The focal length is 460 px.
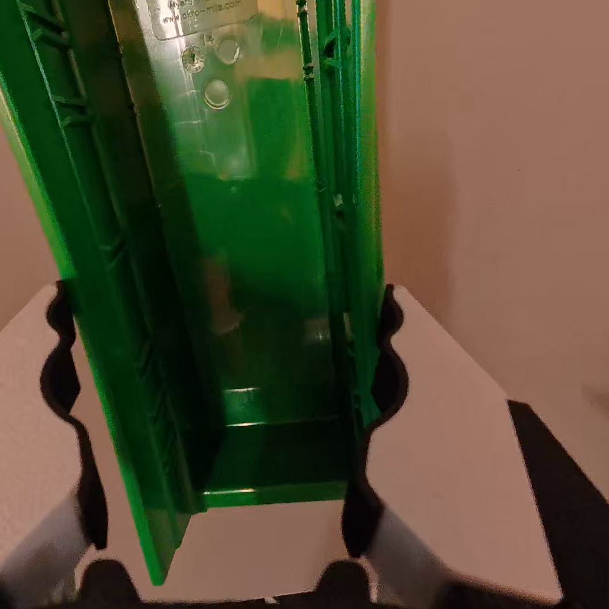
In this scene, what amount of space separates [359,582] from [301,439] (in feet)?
0.59

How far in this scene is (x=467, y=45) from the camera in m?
0.26

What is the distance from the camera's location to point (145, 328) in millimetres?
176

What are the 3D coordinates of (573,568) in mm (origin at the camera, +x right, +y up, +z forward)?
(35, -36, 66)

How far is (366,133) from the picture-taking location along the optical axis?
12.8cm

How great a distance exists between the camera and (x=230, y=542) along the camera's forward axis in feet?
1.26

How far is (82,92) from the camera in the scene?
5.82 inches

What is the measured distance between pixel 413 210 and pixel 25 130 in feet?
0.72

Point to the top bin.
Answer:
[214, 138]

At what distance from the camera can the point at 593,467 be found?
0.37 metres

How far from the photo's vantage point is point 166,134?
0.639 feet

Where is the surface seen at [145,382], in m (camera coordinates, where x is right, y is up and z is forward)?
(-0.064, -0.031, 0.171)

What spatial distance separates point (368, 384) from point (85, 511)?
0.354 ft

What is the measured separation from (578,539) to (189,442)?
17.4cm

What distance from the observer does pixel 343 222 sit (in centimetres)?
15.7
